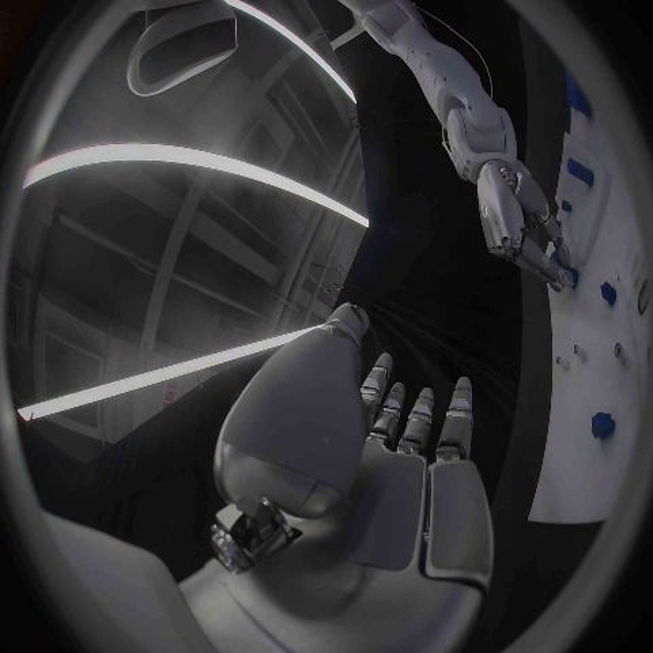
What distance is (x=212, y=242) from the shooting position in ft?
5.92

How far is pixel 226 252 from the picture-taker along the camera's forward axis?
6.412 ft

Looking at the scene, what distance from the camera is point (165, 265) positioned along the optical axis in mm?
1473
